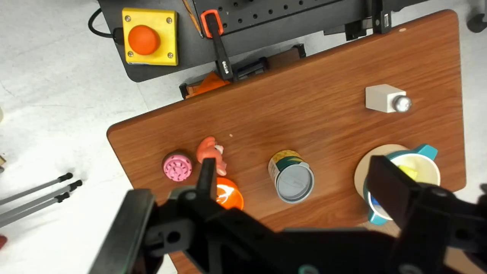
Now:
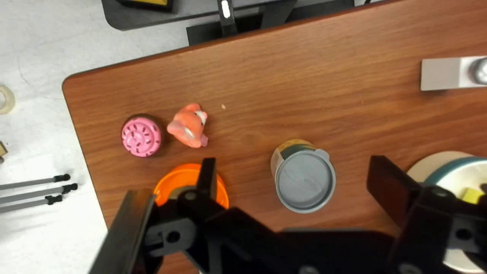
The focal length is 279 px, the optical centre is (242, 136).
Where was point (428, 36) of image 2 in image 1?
[368, 71]
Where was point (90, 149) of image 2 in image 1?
[136, 177]
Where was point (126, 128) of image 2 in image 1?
[167, 164]
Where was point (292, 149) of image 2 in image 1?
[284, 163]
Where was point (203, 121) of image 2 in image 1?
[221, 153]
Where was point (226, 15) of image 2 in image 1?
[226, 71]
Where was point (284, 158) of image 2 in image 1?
[280, 170]
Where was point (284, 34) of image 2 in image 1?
[269, 80]
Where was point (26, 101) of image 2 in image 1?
[14, 111]
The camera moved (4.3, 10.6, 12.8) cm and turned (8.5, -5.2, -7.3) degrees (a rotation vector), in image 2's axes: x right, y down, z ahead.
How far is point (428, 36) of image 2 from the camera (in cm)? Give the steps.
In image 1: (368, 71)
Lens distortion: small
With the camera's turn undone = (368, 71) rotated by (-8.5, 5.2, 7.3) degrees = (402, 130)
Parallax in y = 130 - 36 = 94 px
Pixels from centre = 130 - 136 = -6 px
Depth = (focal length · move down - pixels from centre · move ahead) / parallax = (279 · 10.6 - (-6) · 12.8) / 94 = (2957.4 - (-76.8)) / 94 = 3034.2 / 94 = 32.3 cm
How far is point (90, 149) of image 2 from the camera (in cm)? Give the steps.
In image 1: (136, 177)
Lens distortion: small
With the camera's turn undone = (136, 177) rotated by (-8.5, 5.2, 7.3) degrees = (155, 206)
Parallax in x = 155 - 90 = 65 px
Pixels from centre = 155 - 242 = -87 px
Depth = (focal length · move right - pixels from centre · move ahead) / parallax = (279 · 4.3 - (-87) · 12.8) / 65 = (1199.7 - (-1113.6)) / 65 = 2313.3 / 65 = 35.6 cm
